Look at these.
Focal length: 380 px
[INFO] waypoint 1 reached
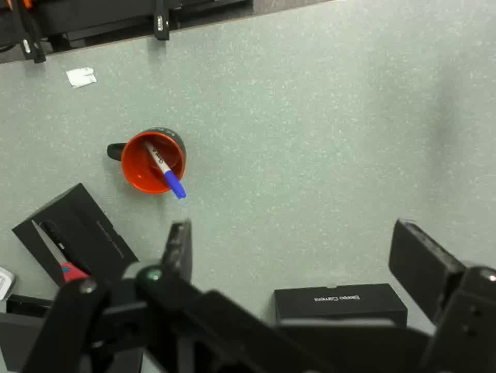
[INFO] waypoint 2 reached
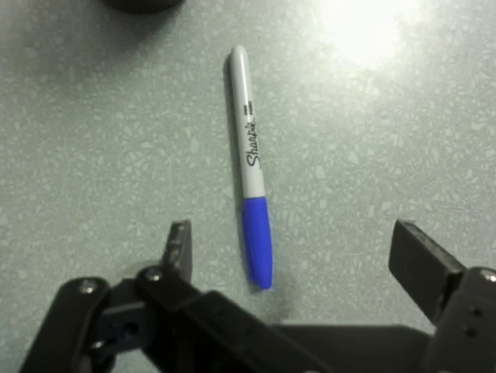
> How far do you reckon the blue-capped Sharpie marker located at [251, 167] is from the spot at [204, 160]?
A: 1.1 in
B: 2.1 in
A: 1.1 in
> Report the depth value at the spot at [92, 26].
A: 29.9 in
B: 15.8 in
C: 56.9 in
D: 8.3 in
D: 8.3 in
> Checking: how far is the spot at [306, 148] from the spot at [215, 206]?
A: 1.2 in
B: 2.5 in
B: 2.5 in
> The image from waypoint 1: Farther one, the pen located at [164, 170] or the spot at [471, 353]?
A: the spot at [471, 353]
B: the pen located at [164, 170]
B: the pen located at [164, 170]
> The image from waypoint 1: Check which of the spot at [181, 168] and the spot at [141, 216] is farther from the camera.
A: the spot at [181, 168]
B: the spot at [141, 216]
B: the spot at [141, 216]
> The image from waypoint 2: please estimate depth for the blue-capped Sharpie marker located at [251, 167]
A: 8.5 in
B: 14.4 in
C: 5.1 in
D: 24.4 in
A: 8.5 in
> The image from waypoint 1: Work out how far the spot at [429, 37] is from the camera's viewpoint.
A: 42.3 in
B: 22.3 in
B: 22.3 in
